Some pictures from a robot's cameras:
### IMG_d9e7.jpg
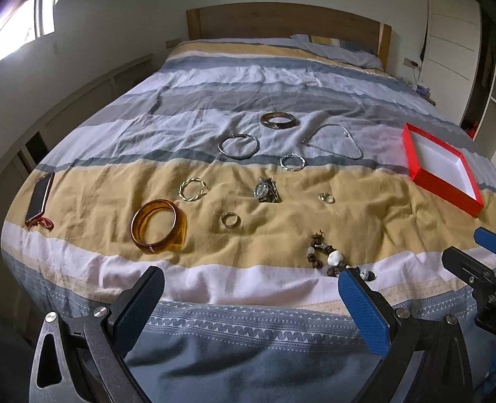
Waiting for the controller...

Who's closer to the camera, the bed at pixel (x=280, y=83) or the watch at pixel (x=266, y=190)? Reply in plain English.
Out of the bed at pixel (x=280, y=83) and the watch at pixel (x=266, y=190), closest to the camera is the watch.

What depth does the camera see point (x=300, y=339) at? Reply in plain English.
The distance from the camera to point (x=300, y=339) comes out to 13 cm.

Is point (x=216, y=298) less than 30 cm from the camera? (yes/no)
Yes

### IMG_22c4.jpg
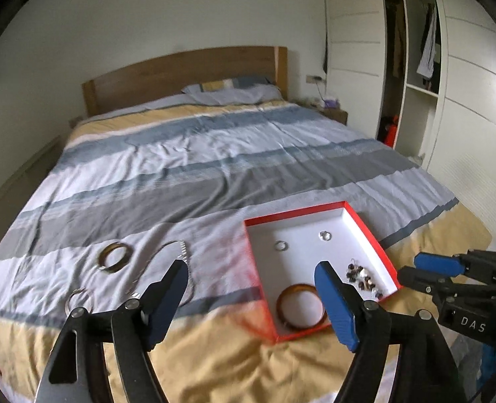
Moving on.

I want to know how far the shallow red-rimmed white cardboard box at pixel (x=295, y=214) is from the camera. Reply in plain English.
In this image, the depth of the shallow red-rimmed white cardboard box at pixel (x=295, y=214) is roughly 37 cm.

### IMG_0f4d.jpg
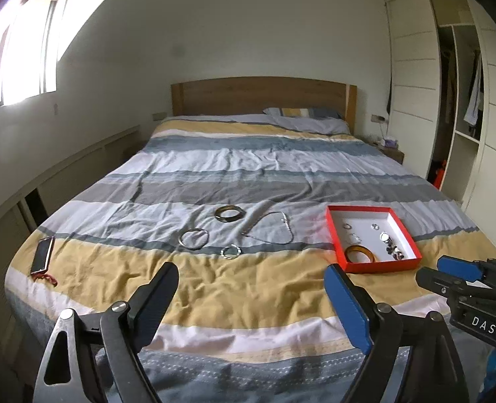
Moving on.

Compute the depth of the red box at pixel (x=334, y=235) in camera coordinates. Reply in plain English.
Looking through the camera, the red box at pixel (x=334, y=235) is about 44 cm away.

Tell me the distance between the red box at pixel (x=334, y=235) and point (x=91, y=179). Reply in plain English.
In the real scene, the red box at pixel (x=334, y=235) and point (x=91, y=179) are separated by 173 cm, point to point.

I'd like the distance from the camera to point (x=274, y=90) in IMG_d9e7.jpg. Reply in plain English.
Point (x=274, y=90) in IMG_d9e7.jpg sits 56 cm from the camera.

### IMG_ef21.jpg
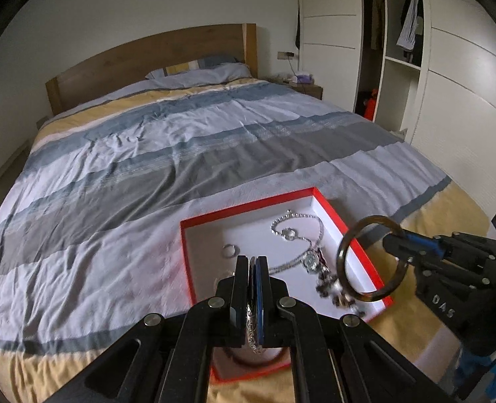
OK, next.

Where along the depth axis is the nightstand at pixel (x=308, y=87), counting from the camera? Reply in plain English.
The camera is separated from the nightstand at pixel (x=308, y=87) by 154 cm.

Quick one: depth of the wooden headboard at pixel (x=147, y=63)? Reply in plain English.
Measured from the camera, the wooden headboard at pixel (x=147, y=63) is 119 cm away.

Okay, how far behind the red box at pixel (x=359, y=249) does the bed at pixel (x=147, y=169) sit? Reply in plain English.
Compared with the red box at pixel (x=359, y=249), the bed at pixel (x=147, y=169) is farther from the lens by 21 cm.

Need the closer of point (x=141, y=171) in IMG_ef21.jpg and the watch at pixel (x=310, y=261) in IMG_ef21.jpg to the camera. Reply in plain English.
Between the watch at pixel (x=310, y=261) in IMG_ef21.jpg and point (x=141, y=171) in IMG_ef21.jpg, the nearer to the camera turns out to be the watch at pixel (x=310, y=261) in IMG_ef21.jpg.

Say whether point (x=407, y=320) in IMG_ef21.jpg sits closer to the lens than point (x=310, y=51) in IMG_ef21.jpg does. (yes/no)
Yes

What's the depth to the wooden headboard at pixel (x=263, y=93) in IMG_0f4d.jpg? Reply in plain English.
By my estimate, the wooden headboard at pixel (x=263, y=93) in IMG_0f4d.jpg is 176 cm from the camera.

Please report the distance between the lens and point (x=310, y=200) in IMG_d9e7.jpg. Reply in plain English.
Point (x=310, y=200) in IMG_d9e7.jpg has a depth from the camera of 26 cm.

